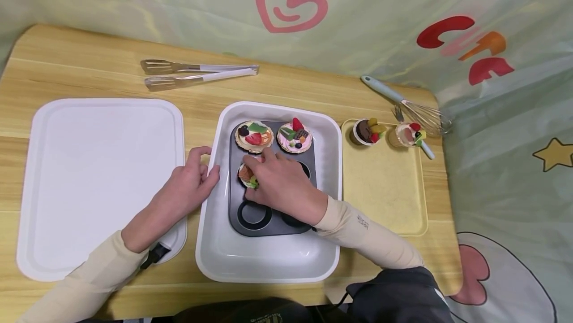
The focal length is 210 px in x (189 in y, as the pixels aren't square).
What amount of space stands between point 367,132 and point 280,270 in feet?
1.178

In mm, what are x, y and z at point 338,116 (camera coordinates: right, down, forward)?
(142, -129, 541)

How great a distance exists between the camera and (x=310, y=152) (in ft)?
1.494

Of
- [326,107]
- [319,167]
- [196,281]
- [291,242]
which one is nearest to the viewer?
[196,281]

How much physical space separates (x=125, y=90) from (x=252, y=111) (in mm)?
260

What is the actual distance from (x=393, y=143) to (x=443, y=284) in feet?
1.291

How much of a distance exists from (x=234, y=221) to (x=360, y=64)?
496 mm

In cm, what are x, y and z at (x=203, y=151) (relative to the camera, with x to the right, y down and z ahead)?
(-13.4, -1.9, 35.3)

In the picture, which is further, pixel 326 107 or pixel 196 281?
pixel 326 107

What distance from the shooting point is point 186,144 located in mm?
437

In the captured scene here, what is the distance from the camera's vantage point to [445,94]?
0.588 metres

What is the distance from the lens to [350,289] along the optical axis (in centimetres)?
32.9

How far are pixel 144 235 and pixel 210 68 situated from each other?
15.01 inches

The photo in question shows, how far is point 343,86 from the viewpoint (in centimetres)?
55.5

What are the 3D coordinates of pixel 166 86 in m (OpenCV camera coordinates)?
(-0.247, -0.176, 0.445)

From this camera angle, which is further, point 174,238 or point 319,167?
point 319,167

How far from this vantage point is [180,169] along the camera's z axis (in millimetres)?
319

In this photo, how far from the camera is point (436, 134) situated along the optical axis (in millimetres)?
569

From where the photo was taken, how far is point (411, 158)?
1.789 ft

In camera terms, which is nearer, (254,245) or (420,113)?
(254,245)

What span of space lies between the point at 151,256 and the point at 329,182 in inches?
14.08

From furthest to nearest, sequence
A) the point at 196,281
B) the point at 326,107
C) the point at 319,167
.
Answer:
1. the point at 326,107
2. the point at 319,167
3. the point at 196,281

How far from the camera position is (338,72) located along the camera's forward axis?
0.550 meters
